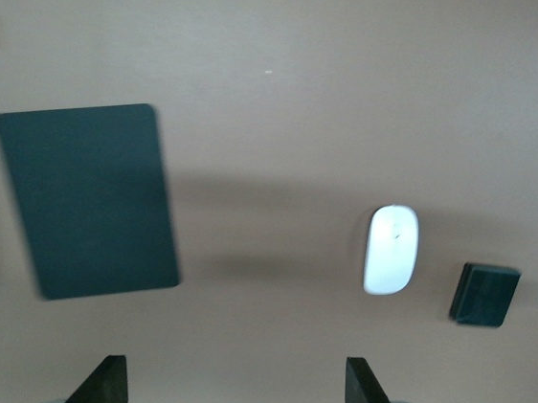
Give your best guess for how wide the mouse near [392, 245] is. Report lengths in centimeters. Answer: I'd put it at 6.5 cm.
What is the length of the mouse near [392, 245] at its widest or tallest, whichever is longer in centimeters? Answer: It comes to about 11.5 cm.
